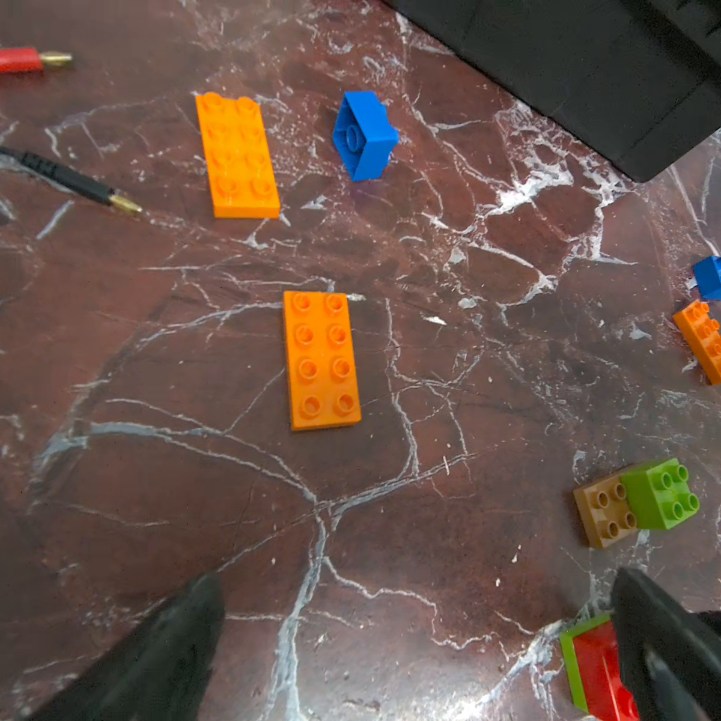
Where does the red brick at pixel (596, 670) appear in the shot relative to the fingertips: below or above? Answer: In the shot, the red brick at pixel (596, 670) is below the fingertips.
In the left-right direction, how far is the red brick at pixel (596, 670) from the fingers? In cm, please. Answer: My estimate is 8.8 centimetres right.
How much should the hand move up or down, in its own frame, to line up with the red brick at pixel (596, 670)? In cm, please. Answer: Around 12.6 centimetres down, I think.
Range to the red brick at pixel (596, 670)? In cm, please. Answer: Looks like 19.5 centimetres.
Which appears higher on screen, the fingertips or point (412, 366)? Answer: In the frame, point (412, 366) appears higher than the fingertips.
